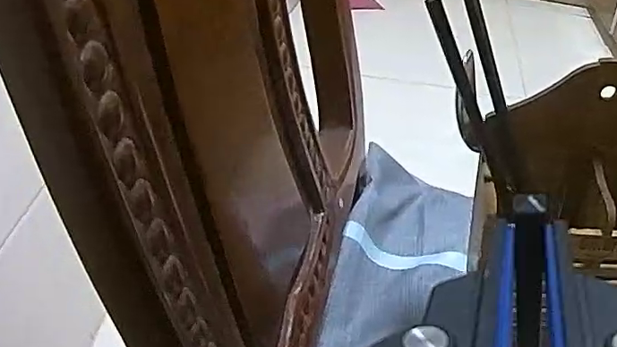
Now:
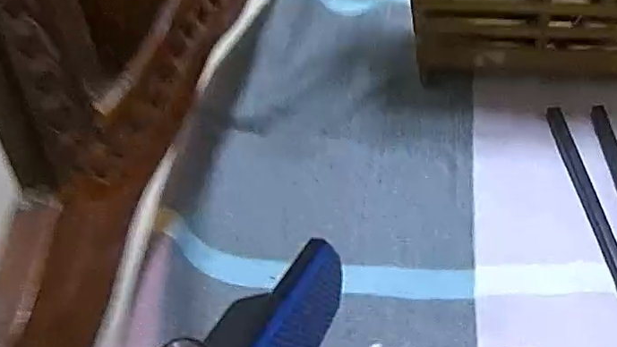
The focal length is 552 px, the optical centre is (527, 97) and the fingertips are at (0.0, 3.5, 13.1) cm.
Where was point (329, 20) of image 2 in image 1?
[379, 279]
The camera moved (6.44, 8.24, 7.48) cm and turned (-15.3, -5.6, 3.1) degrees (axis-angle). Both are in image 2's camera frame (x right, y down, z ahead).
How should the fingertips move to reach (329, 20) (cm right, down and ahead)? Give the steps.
Same point in image 1: (379, 279)
Lens distortion: significant, but it mostly cancels in the depth
With the camera's turn undone = (379, 279) rotated by (15.3, 5.6, -3.1) degrees = (447, 129)
Shift in x = 447 - 329 = 118 px
Pixels from centre = 447 - 527 = -80 px
Depth = (focal length * move right - pixels from centre * move ahead) / shift = (552 * 6.44 - (-80) * 7.48) / 118 = (3554.88 - (-598.4)) / 118 = 4153.28 / 118 = 35.2 cm
Right of the camera ≈ -13.3 cm
Down from the camera ≈ -5.2 cm
From the fingertips = (right, down, depth) - fingertips = (-13.3, -5.2, 35.2) - (0.0, 3.5, 13.1) = (-13.3, -8.7, 22.1) cm
Between the fingers? no
